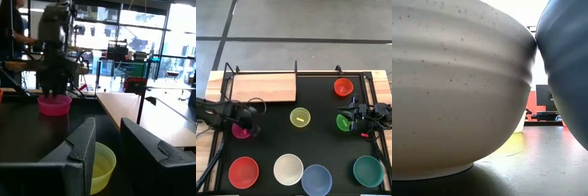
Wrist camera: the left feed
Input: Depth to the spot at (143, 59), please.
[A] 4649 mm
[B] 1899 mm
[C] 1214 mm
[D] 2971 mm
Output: D
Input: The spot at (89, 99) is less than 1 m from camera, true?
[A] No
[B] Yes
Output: B
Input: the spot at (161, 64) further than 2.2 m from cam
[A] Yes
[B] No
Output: A
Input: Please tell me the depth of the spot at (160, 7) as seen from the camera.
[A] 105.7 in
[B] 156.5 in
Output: B
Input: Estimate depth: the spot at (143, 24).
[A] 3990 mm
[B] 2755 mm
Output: A
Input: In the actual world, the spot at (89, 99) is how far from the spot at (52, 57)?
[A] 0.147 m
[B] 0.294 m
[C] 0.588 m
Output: B
